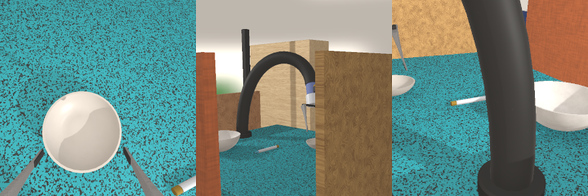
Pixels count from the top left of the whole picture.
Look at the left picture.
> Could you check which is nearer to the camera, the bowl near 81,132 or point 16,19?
The bowl near 81,132 is nearer the lens.
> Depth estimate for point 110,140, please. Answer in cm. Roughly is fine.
That's 20 cm.
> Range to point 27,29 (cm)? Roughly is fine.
I'd say 25 cm.
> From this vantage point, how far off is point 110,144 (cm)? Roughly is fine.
About 20 cm.
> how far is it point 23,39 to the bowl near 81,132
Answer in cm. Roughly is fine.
Approximately 21 cm.
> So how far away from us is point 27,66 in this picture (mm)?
It's about 228 mm away.
